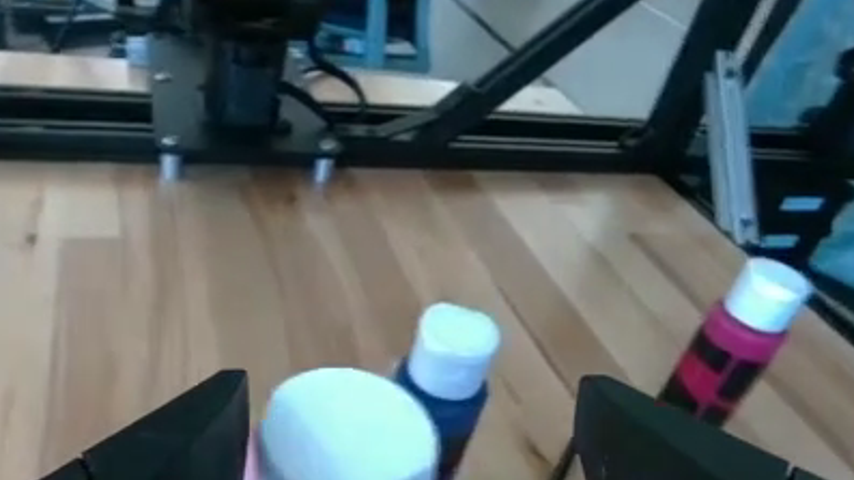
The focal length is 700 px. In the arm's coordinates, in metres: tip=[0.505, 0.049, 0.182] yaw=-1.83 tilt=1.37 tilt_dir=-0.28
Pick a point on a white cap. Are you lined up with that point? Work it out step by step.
White cap: pixel (345, 431)
Going straight down, the gripper lands at: (421, 418)
Gap right in the image ≈ -0.012 m
Gap up in the image ≈ -0.007 m
Image right, in the arm's axes = (cos(yaw), sin(yaw)) = (cos(-1.83), sin(-1.83)) = (-0.256, -0.967)
Image up, in the arm's axes = (-sin(yaw), cos(yaw)) = (0.967, -0.256)
Move = gap right * image right + gap up * image up = -0.012 * (-0.256, -0.967) + (-0.007) * (0.967, -0.256) = (-0.004, 0.013) m
Goal = tip + move = (0.505, 0.049) + (-0.004, 0.013) = (0.501, 0.062) m
Length of the move = sqrt((-0.004)^2 + 0.013^2) = 0.014 m
Lined up (within 0.02 m)? 0.014 < 0.02, so yes
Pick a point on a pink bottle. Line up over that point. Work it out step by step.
Pink bottle: pixel (728, 356)
Going straight down, the gripper lands at: (421, 418)
Gap right in the image ≈ 0.165 m
Gap up in the image ≈ 0.166 m
Image right, in the arm's axes = (cos(yaw), sin(yaw)) = (cos(-1.83), sin(-1.83)) = (-0.256, -0.967)
Image up, in the arm's axes = (-sin(yaw), cos(yaw)) = (0.967, -0.256)
Move = gap right * image right + gap up * image up = 0.165 * (-0.256, -0.967) + 0.166 * (0.967, -0.256) = (0.118, -0.202) m
Goal = tip + move = (0.505, 0.049) + (0.118, -0.202) = (0.623, -0.153) m
Length of the move = sqrt(0.118^2 + (-0.202)^2) = 0.234 m
Already lined up (within 0.02 m)? 0.234 >= 0.02, so no
